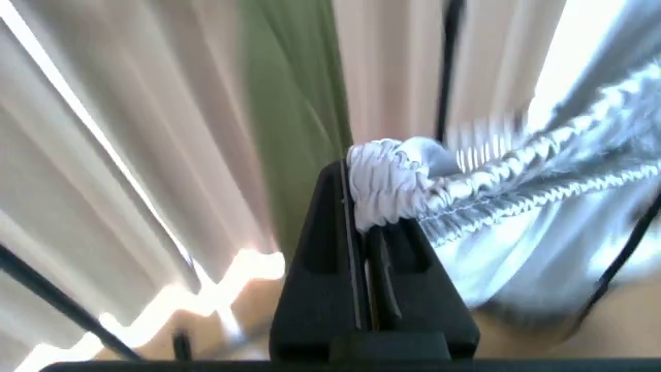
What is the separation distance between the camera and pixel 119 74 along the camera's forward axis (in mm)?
583

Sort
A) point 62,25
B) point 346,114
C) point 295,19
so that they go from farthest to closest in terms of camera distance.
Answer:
point 346,114 > point 295,19 > point 62,25

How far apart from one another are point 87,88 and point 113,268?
473 millimetres

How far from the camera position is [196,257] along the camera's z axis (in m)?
0.931

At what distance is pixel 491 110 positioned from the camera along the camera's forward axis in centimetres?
109.6

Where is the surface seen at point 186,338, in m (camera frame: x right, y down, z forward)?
(-0.409, 0.437, 0.958)

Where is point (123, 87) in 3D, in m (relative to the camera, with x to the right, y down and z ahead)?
(-0.369, -0.178, 0.598)

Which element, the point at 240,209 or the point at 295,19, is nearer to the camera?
the point at 295,19

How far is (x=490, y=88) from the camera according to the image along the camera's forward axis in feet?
3.353

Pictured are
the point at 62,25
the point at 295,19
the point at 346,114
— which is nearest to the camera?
the point at 62,25

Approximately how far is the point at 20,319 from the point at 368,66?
1043 millimetres

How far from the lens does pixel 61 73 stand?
0.545 m

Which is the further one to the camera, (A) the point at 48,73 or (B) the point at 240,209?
(B) the point at 240,209

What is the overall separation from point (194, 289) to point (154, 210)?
0.340 meters

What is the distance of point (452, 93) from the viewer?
964mm

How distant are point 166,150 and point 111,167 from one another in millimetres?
111

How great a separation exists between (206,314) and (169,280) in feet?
0.524

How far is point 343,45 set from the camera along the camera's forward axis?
73.6 cm

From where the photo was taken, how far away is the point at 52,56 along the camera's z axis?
0.526m

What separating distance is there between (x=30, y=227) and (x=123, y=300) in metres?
0.334

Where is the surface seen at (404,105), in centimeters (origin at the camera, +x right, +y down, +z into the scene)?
(20.6, -22.0, 91.8)

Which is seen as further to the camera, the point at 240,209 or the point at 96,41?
the point at 240,209

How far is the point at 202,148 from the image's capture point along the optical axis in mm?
740
